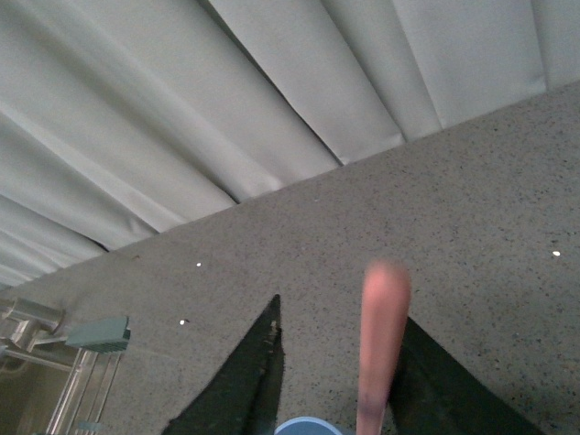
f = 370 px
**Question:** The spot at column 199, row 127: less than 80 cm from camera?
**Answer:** Yes.

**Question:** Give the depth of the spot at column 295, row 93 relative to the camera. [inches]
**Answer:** It's roughly 14.2 in from the lens.

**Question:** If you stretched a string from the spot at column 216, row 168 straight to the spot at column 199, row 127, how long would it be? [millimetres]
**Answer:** Around 87 mm, point to point.

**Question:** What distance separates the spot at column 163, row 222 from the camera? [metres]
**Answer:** 0.621 m or so.

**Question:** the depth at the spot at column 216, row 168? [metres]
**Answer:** Estimated at 0.522 m.

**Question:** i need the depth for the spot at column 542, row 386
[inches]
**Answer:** The depth is 9.2 in.

